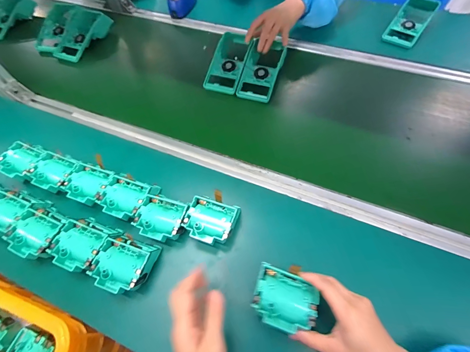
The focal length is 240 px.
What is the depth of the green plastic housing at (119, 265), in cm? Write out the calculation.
Edge pixels: (137, 240), (110, 293)
True size ≈ 8.9 cm
Apparent size = √((137 − 110)² + (293 − 240)²) = 59 px
Distance from the camera = focal length × true size ÷ apparent size = 240 × 8.9 ÷ 59 = 36.2 cm
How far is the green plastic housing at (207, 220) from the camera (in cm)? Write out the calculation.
Edge pixels: (186, 212), (233, 228)
True size ≈ 8.0 cm
Apparent size = √((233 − 186)² + (228 − 212)²) = 50 px
Distance from the camera = focal length × true size ÷ apparent size = 240 × 8.0 ÷ 50 = 38.4 cm
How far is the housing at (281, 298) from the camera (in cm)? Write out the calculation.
Edge pixels: (254, 289), (317, 315)
True size ≈ 8.4 cm
Apparent size = √((317 − 254)² + (315 − 289)²) = 68 px
Distance from the camera = focal length × true size ÷ apparent size = 240 × 8.4 ÷ 68 = 29.6 cm
